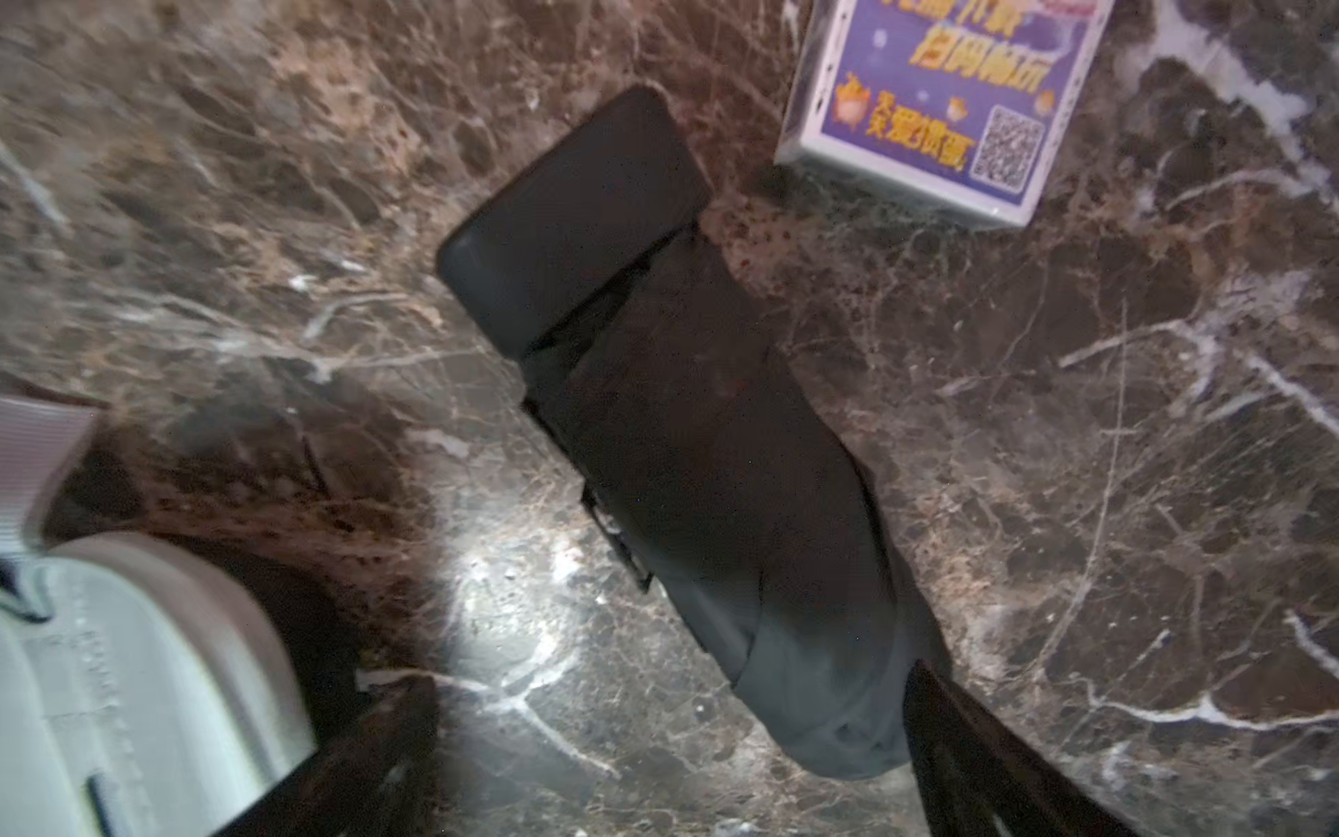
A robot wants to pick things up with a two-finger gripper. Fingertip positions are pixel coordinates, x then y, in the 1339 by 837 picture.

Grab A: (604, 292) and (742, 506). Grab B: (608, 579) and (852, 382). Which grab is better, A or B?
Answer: B

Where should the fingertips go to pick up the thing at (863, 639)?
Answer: [[612, 568], [849, 391]]

